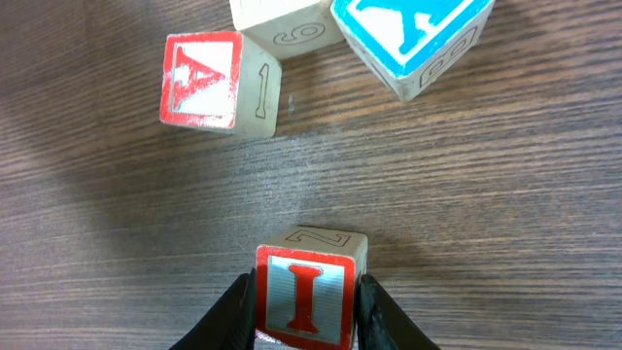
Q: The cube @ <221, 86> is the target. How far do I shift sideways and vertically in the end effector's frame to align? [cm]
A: 2.7 centimeters to the left; 5.5 centimeters up.
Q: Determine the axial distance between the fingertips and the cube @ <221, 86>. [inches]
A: 1.1 inches.
